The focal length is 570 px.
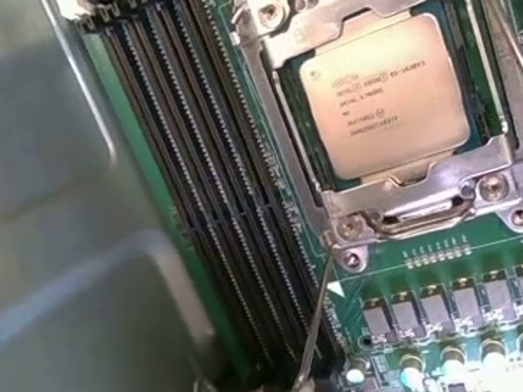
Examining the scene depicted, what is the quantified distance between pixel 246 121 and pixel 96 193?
0.05 m

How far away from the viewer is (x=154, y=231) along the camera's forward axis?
0.687 ft

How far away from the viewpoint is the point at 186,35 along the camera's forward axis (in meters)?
0.19

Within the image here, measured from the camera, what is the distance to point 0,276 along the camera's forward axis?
0.15 m

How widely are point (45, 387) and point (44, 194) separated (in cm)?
5.4

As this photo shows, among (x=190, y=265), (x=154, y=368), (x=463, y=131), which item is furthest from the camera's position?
(x=190, y=265)

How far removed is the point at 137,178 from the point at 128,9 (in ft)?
0.18

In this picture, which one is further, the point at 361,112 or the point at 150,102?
the point at 150,102

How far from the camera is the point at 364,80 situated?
0.541ft

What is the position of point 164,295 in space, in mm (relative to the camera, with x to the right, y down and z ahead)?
(-35, 37, 209)

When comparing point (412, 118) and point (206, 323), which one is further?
point (206, 323)

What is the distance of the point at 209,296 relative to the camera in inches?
8.48

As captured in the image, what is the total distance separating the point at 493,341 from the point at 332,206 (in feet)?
0.23

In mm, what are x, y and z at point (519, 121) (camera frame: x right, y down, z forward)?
(73, -21, 158)

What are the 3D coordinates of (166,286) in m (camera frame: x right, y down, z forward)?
(-0.035, 0.034, 0.211)

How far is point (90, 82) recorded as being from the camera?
0.20 meters

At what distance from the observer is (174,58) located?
187mm

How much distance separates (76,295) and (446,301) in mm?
116

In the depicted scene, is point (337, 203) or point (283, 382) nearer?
point (337, 203)

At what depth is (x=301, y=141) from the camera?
0.18 metres

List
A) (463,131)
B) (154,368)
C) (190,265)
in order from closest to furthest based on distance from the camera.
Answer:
(463,131) → (154,368) → (190,265)

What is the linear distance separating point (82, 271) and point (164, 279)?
0.04 meters

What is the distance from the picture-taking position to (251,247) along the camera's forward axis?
0.653ft
